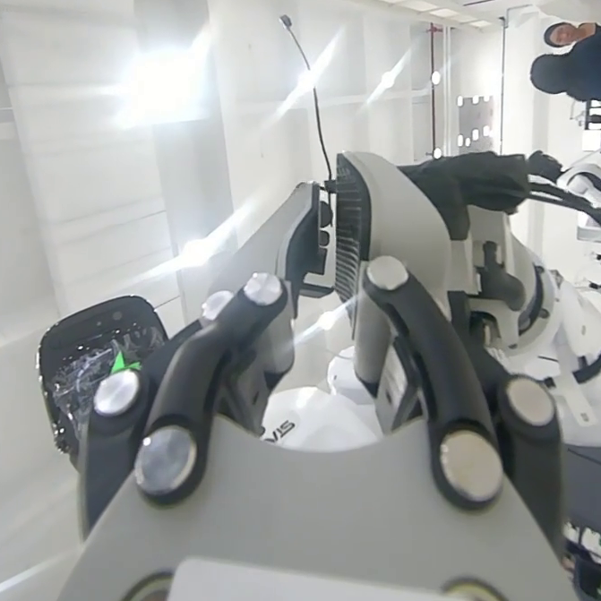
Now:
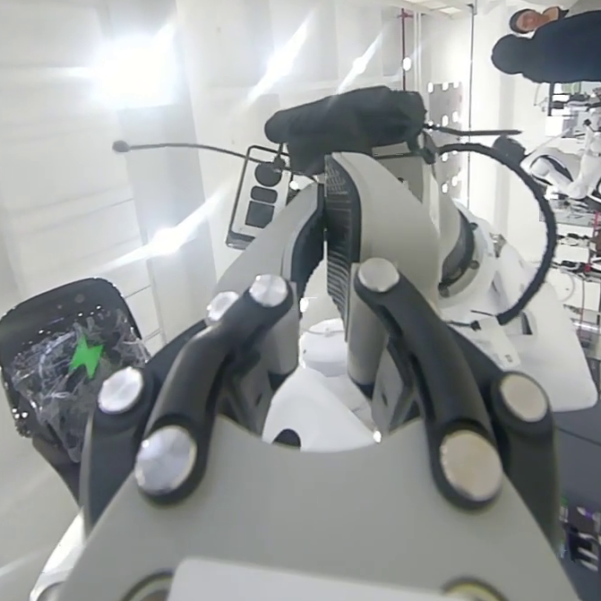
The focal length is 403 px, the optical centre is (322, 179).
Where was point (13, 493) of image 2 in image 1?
[45, 497]
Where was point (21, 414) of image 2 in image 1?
[60, 429]
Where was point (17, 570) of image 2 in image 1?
[47, 570]
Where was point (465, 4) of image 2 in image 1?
[496, 18]
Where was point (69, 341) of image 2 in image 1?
[106, 358]
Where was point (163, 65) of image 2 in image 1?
[196, 82]
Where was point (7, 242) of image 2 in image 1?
[48, 250]
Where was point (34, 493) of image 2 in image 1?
[64, 499]
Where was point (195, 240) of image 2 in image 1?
[223, 252]
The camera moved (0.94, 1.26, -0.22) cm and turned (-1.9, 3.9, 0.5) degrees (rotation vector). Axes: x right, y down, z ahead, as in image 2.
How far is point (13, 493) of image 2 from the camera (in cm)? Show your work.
Same point in image 1: (45, 497)
Lens distortion: small
With the camera's turn undone = (45, 497) rotated by (1.9, -3.9, -0.5) degrees = (13, 494)
Shift in y = 494 - 493 = 1 px, too small to triangulate
Estimated depth: about 464.2 cm
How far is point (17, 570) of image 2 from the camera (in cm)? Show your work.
Same point in image 1: (47, 570)
Lens distortion: small
With the camera's turn undone = (47, 570) rotated by (1.9, -3.9, -0.5) degrees = (18, 566)
Shift in y = 566 - 570 = -4 px, too small to triangulate
Estimated depth: about 469.7 cm
